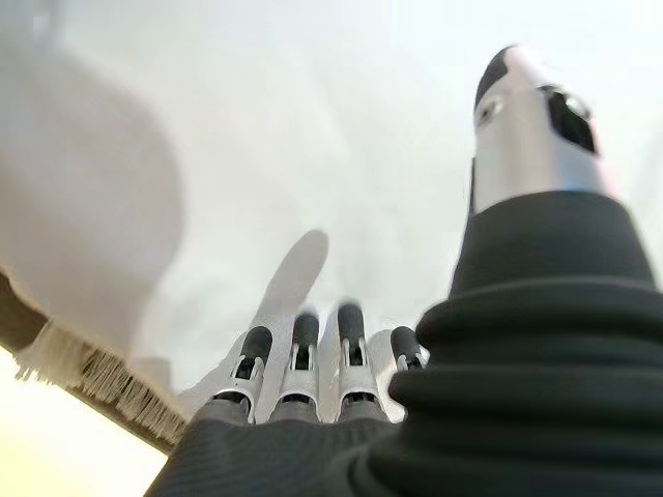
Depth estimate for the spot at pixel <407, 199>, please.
Depth: 16.0 cm.
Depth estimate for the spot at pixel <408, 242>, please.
Depth: 16.0 cm.
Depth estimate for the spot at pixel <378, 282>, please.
Depth: 16.3 cm.
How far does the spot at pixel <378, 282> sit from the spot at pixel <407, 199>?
Looks like 4.4 cm.
